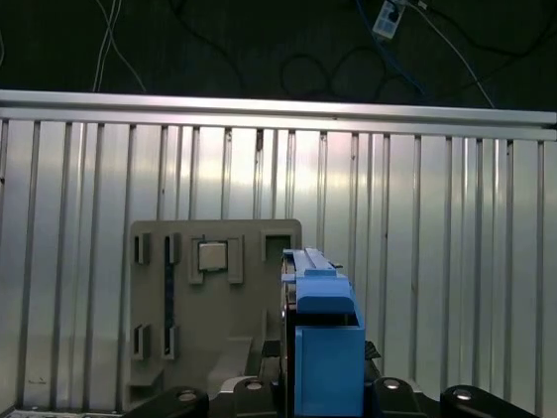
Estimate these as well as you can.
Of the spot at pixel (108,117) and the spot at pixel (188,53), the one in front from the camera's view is the spot at pixel (108,117).
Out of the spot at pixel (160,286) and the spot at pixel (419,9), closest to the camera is the spot at pixel (160,286).
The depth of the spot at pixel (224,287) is 47.8 cm.
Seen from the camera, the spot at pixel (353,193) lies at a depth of 49.4 cm.
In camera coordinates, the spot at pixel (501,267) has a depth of 48.3 cm.
